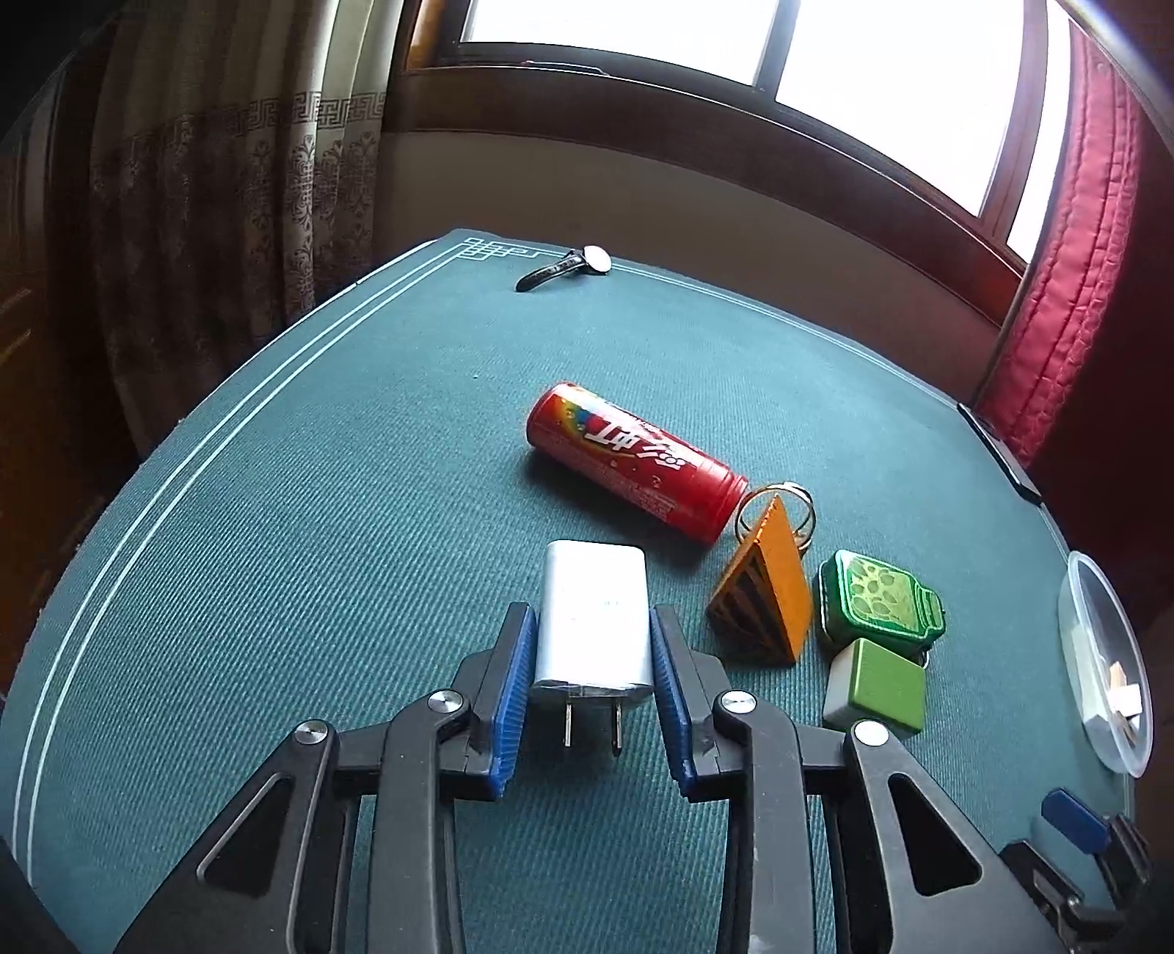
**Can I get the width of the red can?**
approximately 3.1cm

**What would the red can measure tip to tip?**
approximately 8.8cm

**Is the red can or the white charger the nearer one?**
the white charger

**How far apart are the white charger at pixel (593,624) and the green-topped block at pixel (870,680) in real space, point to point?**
approximately 10.3cm

